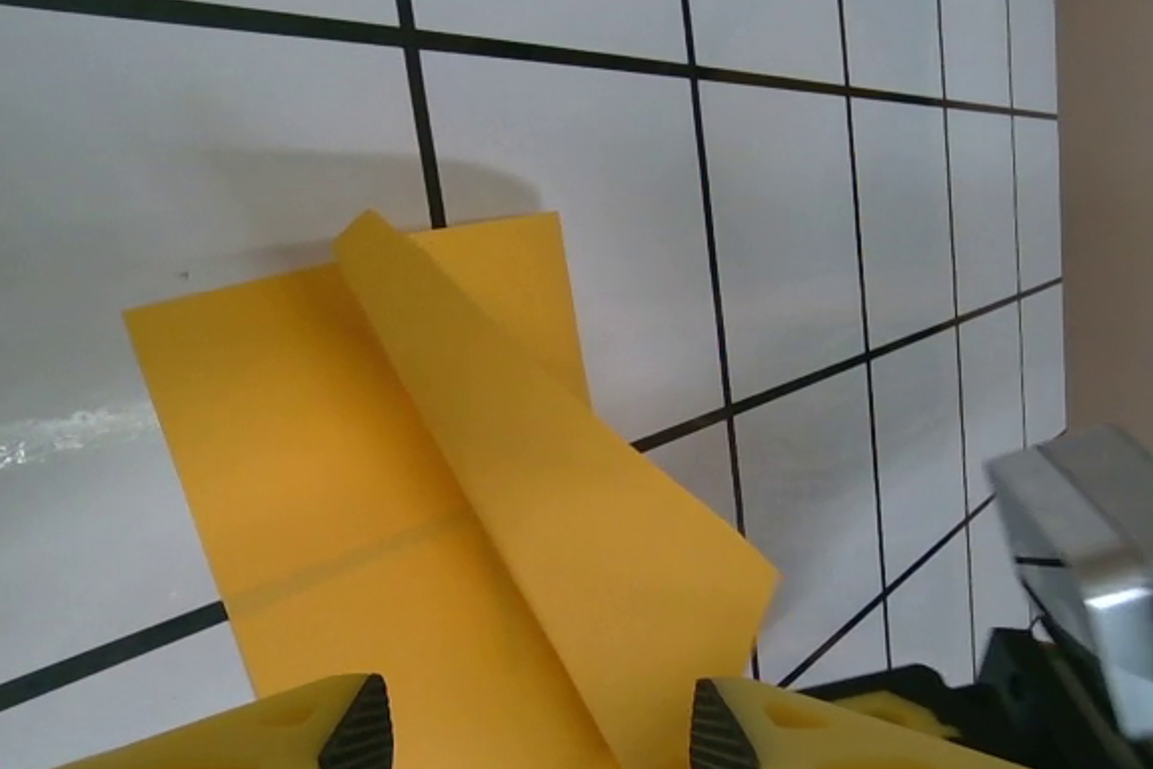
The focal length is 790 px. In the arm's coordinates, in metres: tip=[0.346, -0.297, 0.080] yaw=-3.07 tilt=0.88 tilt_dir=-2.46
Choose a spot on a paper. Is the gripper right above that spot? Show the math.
Paper: pixel (420, 514)
Where the gripper would land: (269, 612)
Error right in the image ≈ 0.033 m
Error up in the image ≈ 0.016 m
Image right, in the arm's axes = (cos(yaw), sin(yaw)) = (cos(-3.07), sin(-3.07)) = (-0.997, -0.072)
Image up, in the arm's axes = (-sin(yaw), cos(yaw)) = (0.072, -0.997)
Move = error right · image right + error up · image up = 0.033 · (-0.997, -0.072) + 0.016 · (0.072, -0.997) = (-0.032, -0.018) m
New position = tip + move = (0.346, -0.297) + (-0.032, -0.018) = (0.314, -0.315) m
Distance to move = √((-0.032)² + (-0.018)²) = 0.037 m
Lined up (within 0.02 m)? 0.037 ≥ 0.02, so no
